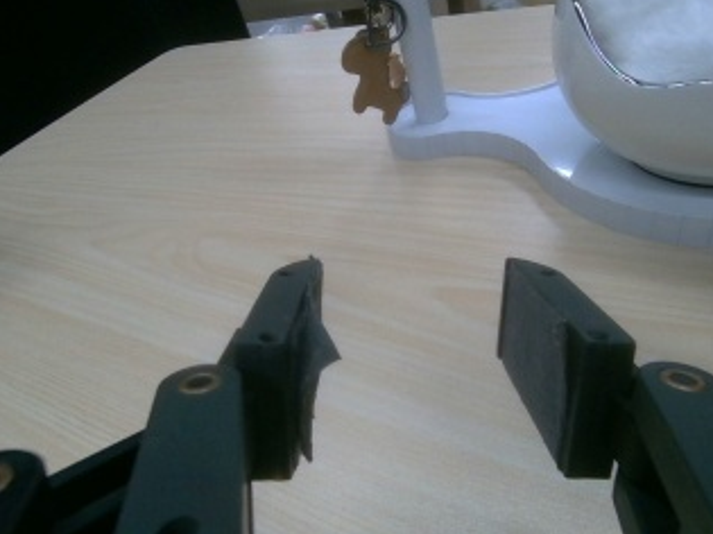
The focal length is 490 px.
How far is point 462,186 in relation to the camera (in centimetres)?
26.1

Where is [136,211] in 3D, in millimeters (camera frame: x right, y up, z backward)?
(-153, 39, -346)

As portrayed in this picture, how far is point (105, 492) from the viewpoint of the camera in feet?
0.216

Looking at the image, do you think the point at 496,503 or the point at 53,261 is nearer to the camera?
the point at 496,503

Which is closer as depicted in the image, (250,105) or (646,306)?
(646,306)

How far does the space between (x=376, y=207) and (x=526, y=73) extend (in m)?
0.161

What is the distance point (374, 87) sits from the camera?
0.279 metres

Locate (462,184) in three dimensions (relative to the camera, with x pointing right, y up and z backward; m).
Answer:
(0.057, 0.044, -0.262)

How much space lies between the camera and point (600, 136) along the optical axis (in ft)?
0.643

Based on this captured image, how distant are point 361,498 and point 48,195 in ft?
1.267

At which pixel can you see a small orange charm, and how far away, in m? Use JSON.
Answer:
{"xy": [374, 69], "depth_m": 0.273}

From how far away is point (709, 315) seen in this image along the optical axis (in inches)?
6.51

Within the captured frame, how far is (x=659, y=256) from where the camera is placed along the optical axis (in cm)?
19.0

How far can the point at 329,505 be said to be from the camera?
0.157 metres

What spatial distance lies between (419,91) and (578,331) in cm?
23.8

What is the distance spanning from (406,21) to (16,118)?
2.952ft

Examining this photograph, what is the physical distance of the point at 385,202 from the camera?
27.0 centimetres

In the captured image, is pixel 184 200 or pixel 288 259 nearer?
pixel 288 259
